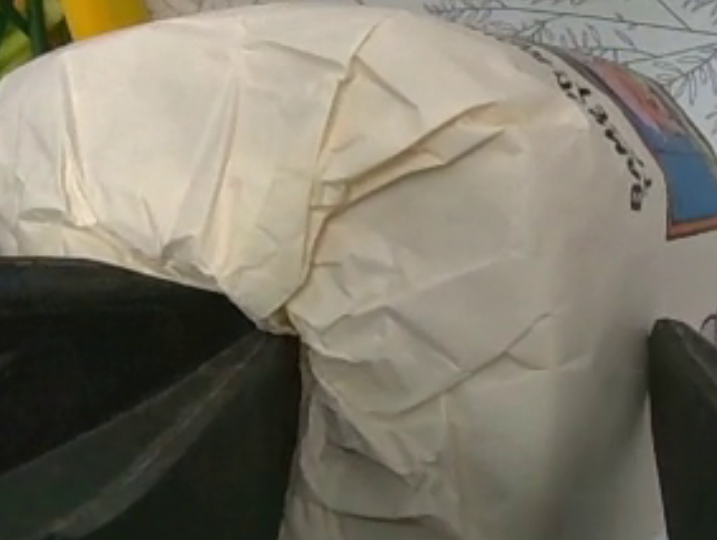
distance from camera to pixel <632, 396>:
0.136 meters
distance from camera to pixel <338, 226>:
0.122 meters
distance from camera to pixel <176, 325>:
0.144 meters
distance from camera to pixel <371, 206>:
0.120 meters
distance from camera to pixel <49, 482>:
0.091 meters
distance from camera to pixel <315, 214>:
0.122 meters
